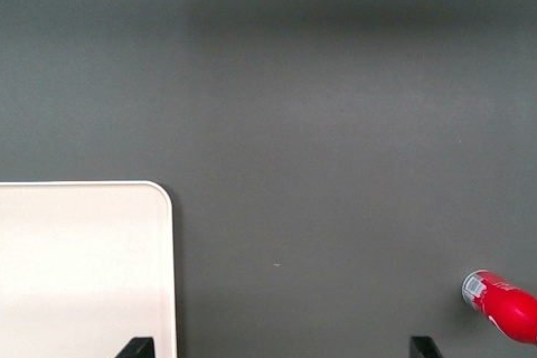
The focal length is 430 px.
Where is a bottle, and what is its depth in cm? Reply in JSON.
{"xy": [515, 310], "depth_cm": 43.8}
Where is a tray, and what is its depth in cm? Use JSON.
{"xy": [57, 269], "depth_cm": 55.3}
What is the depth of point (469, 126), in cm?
55.2
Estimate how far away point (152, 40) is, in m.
0.539
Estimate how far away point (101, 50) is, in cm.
53.9
